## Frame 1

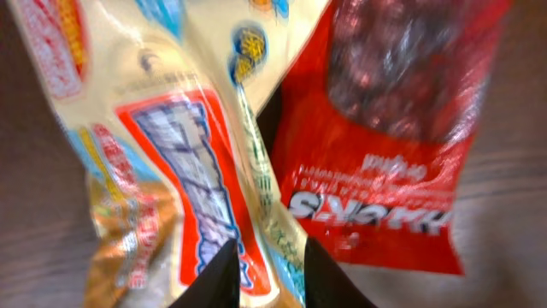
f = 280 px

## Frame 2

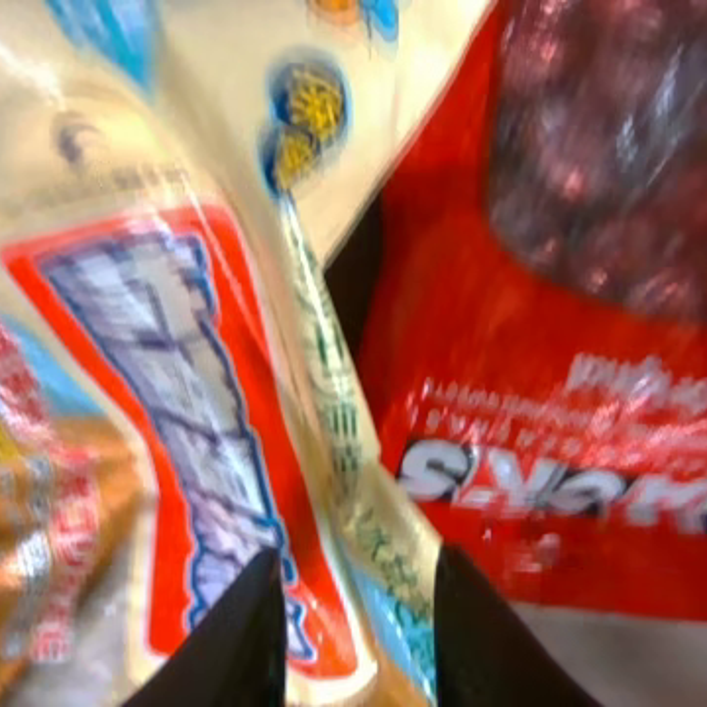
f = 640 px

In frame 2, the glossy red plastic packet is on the right.
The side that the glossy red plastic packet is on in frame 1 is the right.
